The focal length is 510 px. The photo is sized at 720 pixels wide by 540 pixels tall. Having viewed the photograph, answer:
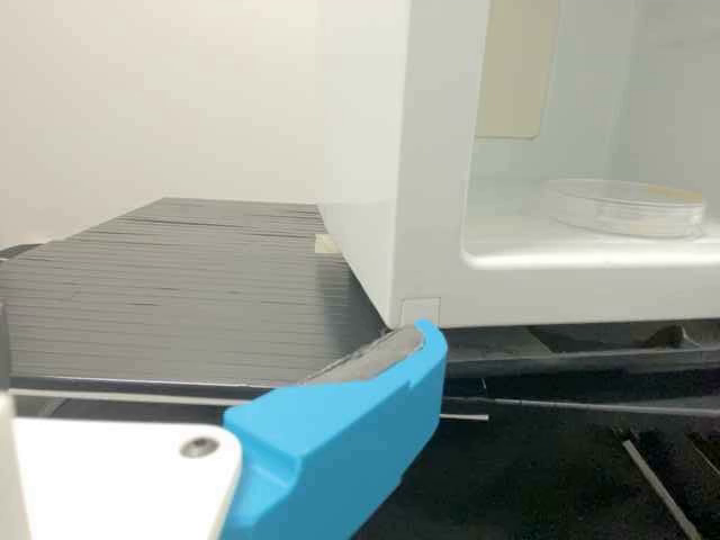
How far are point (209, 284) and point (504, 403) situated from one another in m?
0.265

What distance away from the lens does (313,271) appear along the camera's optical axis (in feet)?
1.542

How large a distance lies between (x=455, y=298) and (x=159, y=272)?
30.7 cm

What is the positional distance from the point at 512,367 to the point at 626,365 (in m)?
0.061

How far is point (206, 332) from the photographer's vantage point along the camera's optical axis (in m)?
0.333

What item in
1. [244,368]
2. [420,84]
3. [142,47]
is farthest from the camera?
[142,47]

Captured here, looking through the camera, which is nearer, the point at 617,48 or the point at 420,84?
the point at 420,84

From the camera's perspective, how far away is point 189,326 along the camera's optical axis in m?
0.342

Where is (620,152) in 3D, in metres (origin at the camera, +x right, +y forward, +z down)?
(0.259, 0.506, -0.116)

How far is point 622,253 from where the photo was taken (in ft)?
0.811

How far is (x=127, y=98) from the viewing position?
81.1 cm

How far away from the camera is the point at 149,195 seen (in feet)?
2.825

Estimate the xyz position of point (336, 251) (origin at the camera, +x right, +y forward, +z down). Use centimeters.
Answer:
(-2.4, 54.2, -1.9)

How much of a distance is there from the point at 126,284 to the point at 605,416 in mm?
359

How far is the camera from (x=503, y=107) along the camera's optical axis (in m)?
0.495

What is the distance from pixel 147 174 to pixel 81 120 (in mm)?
130

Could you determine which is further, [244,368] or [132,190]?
[132,190]

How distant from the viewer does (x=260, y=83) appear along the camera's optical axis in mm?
799

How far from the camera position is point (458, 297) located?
0.237 meters

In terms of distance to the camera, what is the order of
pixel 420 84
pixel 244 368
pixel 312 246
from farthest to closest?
pixel 312 246 > pixel 244 368 > pixel 420 84

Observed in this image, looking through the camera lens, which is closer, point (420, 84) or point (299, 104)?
point (420, 84)

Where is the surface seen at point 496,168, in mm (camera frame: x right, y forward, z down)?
(139, 517, -103)

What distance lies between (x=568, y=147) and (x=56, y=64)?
76.8 cm
